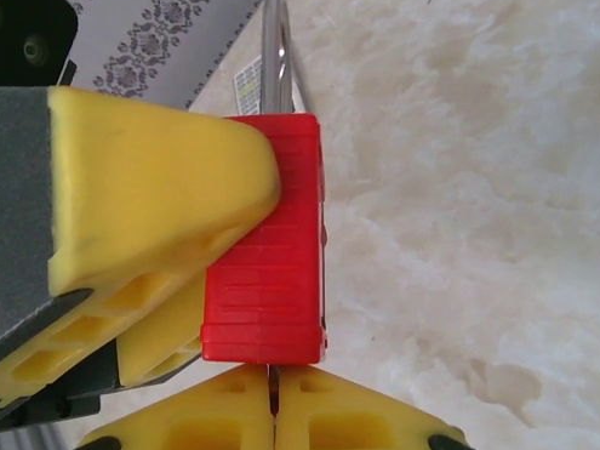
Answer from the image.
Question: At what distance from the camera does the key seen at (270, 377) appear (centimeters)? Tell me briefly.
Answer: Measured from the camera, the key seen at (270, 377) is 8.3 cm away.

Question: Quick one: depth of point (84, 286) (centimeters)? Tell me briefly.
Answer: Seen from the camera, point (84, 286) lies at a depth of 6.8 cm.

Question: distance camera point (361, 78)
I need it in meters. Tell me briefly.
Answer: Point (361, 78) lies at roughly 0.472 m from the camera.

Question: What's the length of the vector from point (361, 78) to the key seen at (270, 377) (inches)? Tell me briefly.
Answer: The distance separating point (361, 78) and the key seen at (270, 377) is roughly 17.0 in.

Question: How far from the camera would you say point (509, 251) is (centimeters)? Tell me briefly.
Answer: Seen from the camera, point (509, 251) lies at a depth of 31.3 cm.

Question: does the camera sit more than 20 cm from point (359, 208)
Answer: Yes

